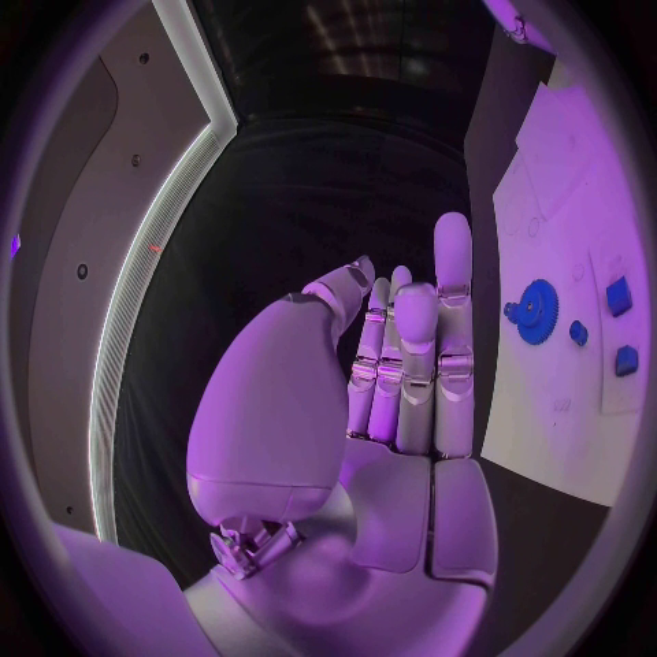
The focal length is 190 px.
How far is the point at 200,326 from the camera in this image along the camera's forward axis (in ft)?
2.414

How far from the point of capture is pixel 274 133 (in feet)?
3.129

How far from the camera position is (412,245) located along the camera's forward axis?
0.561m

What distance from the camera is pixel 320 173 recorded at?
743 mm

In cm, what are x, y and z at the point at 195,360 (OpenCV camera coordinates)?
(-62.1, 11.6, 70.8)

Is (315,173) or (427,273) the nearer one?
(427,273)

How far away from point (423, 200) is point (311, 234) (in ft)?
1.459

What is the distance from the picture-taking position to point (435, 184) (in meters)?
0.590

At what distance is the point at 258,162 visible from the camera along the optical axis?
2.969 ft

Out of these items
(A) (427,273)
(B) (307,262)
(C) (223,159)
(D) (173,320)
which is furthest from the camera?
(C) (223,159)

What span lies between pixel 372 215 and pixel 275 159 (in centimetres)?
68.4

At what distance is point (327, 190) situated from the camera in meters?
0.705

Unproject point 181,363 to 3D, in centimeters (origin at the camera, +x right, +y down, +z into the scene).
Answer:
(-73.7, 13.6, 73.0)

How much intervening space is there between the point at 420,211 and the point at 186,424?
1215 mm

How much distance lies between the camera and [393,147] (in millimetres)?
685

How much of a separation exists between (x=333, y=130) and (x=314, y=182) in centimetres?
37.2

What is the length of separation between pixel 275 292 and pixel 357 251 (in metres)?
0.316

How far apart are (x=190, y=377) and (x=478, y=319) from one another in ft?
3.420

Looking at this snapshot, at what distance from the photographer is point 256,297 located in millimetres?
679

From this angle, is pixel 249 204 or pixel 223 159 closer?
pixel 249 204

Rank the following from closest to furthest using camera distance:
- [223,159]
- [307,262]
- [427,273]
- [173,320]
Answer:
[427,273]
[307,262]
[173,320]
[223,159]

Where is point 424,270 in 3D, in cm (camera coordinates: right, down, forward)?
(29.7, -14.8, 53.3)
